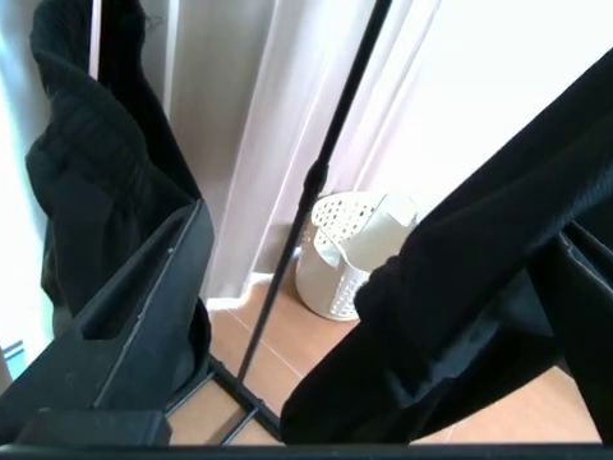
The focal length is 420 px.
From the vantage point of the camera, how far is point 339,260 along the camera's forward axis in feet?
3.944

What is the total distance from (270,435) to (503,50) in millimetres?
1345

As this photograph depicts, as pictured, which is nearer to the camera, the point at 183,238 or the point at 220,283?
the point at 183,238

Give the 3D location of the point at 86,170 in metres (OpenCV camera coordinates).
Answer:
(-0.097, -0.026, 0.189)

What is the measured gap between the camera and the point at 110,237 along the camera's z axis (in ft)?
0.632

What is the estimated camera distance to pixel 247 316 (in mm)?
1318

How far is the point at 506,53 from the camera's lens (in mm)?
1262

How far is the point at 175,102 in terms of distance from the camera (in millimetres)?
602

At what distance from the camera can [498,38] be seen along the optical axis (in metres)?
1.262

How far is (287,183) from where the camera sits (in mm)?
1049

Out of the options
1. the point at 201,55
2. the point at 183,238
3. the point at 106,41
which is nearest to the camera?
the point at 183,238

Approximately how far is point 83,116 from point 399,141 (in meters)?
1.486

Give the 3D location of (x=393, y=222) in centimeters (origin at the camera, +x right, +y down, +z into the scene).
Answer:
(31.6, -2.5, 146.8)

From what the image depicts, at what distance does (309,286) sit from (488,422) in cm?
76.8

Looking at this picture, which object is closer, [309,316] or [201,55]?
[201,55]

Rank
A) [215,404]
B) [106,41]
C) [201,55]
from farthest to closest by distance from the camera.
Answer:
1. [215,404]
2. [201,55]
3. [106,41]

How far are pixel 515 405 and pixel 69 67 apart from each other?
1.658 metres

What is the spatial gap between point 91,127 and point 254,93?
0.560m

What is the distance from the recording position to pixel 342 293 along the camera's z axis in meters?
1.307

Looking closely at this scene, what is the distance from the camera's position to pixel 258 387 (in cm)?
122.1

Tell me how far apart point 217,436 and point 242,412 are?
0.089m

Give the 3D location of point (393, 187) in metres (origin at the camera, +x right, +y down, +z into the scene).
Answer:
(0.361, -0.175, 1.679)

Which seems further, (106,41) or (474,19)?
(474,19)
